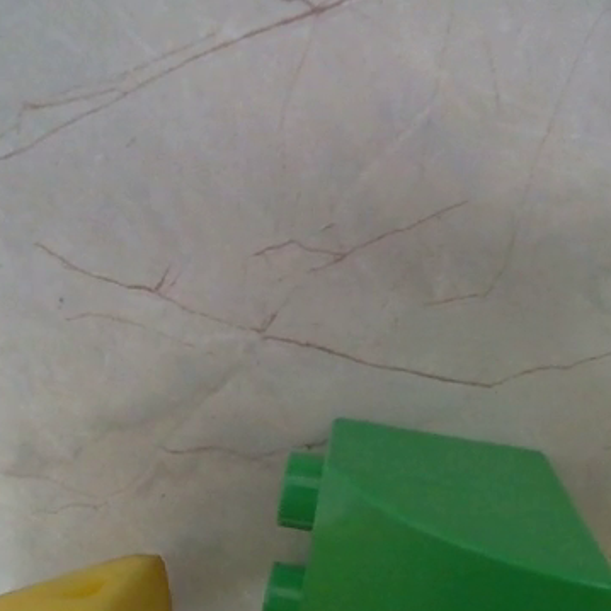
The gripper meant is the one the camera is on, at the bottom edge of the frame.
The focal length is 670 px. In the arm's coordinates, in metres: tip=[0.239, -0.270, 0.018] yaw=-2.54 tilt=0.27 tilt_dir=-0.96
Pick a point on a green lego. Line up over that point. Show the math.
Green lego: at (453, 567)
Going straight down, the gripper lands at: (355, 592)
Error right in the picture ≈ 0.010 m
Error up in the picture ≈ 0.020 m
Picture right, in the arm's axes = (cos(yaw), sin(yaw)) = (cos(-2.54), sin(-2.54)) = (-0.824, -0.566)
Picture up, in the arm's axes = (-sin(yaw), cos(yaw)) = (0.566, -0.824)
Move = error right · picture right + error up · picture up = 0.010 · (-0.824, -0.566) + 0.020 · (0.566, -0.824) = (0.003, -0.022) m
Target = tip + move = (0.239, -0.270) + (0.003, -0.022) = (0.242, -0.292) m
Distance to move = √(0.003² + (-0.022)²) = 0.022 m
Lined up to begin with (within 0.02 m)? 0.022 ≥ 0.02, so no
